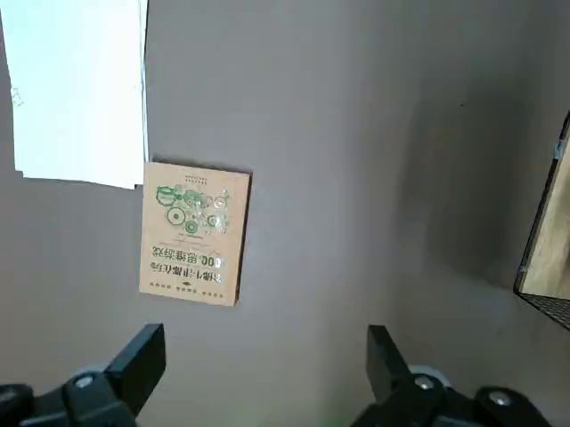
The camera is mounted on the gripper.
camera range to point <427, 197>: 0.56 metres
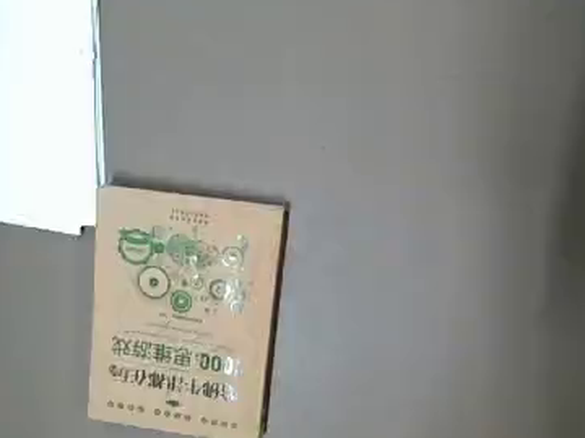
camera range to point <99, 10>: 0.59 metres
